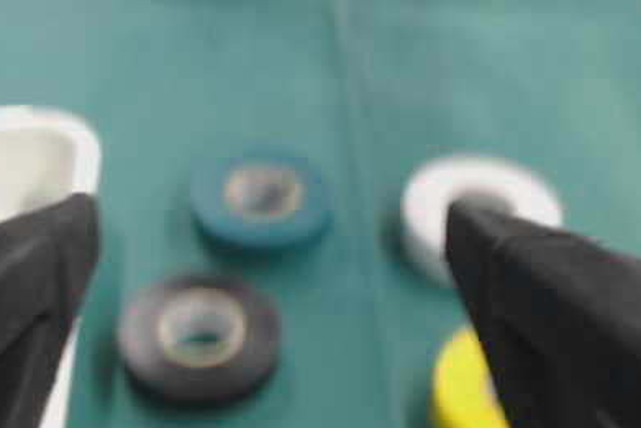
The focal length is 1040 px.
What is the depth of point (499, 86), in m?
0.65
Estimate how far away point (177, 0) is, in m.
0.71
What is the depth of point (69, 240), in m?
0.15
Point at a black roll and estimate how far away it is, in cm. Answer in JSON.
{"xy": [138, 338], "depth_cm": 45.0}
